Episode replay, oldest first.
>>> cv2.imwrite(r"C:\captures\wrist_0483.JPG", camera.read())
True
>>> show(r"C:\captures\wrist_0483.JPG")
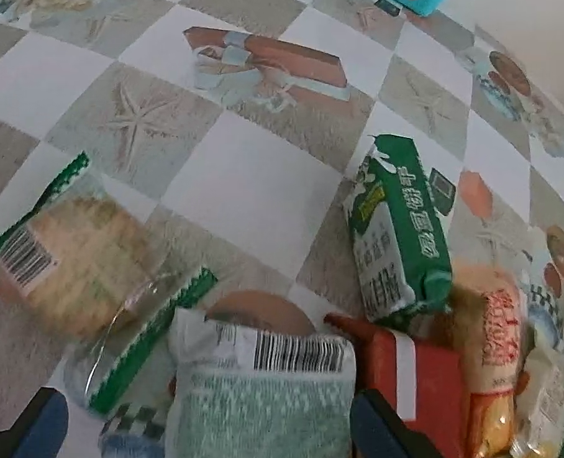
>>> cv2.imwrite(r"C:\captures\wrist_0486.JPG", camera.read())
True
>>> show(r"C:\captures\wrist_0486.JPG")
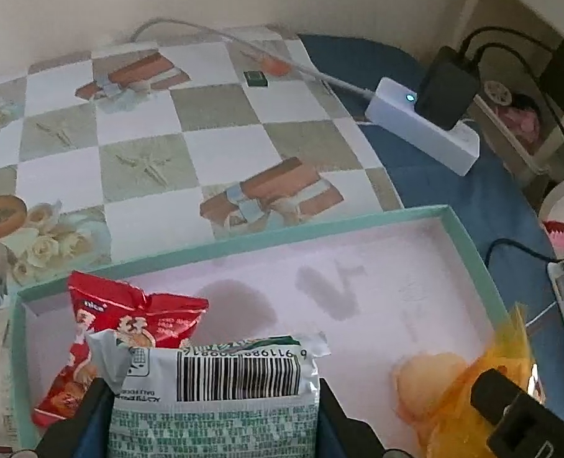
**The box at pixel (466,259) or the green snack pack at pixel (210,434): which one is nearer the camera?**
green snack pack

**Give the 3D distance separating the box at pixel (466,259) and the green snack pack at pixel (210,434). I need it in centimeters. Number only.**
23.1

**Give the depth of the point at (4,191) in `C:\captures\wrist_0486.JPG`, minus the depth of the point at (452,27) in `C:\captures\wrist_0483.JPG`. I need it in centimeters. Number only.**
-6.8

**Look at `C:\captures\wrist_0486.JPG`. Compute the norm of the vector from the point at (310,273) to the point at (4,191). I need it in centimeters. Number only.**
22.5

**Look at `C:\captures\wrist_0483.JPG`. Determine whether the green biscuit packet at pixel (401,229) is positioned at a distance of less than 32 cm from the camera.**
Yes

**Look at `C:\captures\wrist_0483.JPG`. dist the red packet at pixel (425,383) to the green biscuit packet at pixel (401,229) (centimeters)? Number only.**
5.7

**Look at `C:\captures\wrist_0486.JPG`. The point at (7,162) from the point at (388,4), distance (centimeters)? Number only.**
47.5

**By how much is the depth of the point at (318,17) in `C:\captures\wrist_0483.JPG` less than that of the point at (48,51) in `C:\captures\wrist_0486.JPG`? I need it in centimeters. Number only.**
8.3

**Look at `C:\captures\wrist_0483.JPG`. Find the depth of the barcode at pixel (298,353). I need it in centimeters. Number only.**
12.3

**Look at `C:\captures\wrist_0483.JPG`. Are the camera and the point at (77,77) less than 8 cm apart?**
No

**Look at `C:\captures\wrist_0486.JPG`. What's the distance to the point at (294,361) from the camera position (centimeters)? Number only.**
9.6

